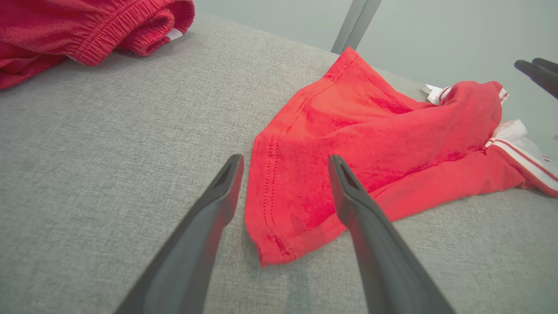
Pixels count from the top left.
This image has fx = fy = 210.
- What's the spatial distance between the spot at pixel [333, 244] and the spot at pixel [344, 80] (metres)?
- 0.192 m.
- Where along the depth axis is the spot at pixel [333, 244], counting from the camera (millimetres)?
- 139 mm.
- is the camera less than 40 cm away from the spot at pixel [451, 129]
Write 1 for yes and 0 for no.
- 1
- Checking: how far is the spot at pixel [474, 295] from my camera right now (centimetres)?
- 13.9 cm.
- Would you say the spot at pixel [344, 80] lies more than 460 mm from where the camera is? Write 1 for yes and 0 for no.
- 0
